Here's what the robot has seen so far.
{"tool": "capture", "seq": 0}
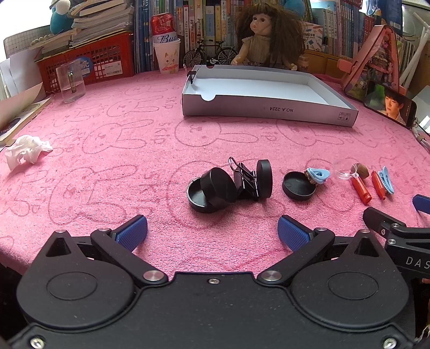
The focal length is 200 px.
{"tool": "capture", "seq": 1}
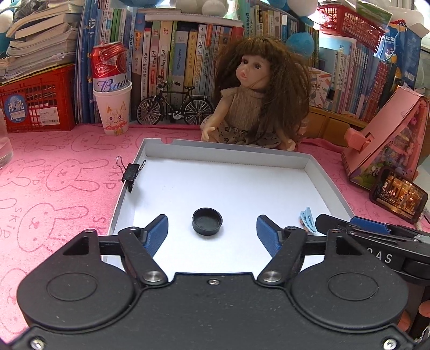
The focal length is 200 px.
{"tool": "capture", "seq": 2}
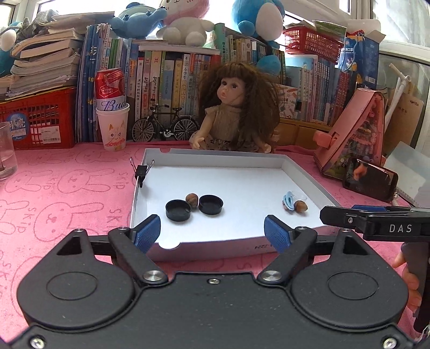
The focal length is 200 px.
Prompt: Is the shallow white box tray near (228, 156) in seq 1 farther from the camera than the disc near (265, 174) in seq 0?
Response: Yes

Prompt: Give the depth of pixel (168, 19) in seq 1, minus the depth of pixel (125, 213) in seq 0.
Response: 158 mm

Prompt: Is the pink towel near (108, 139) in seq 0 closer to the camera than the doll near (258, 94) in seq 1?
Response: Yes

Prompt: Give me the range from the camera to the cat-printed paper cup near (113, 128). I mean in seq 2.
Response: 382 mm

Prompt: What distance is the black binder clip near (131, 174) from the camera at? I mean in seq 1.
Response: 226 mm

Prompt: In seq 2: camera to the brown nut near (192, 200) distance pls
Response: 269 mm

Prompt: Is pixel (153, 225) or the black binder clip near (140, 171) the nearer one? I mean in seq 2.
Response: Pixel (153, 225)

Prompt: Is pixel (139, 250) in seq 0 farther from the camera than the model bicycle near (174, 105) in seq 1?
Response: No

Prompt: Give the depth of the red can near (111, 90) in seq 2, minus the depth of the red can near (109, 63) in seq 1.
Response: 70 mm

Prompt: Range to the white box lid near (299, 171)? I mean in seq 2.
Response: 383 mm

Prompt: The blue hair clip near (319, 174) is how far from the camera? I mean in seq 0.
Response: 186 mm

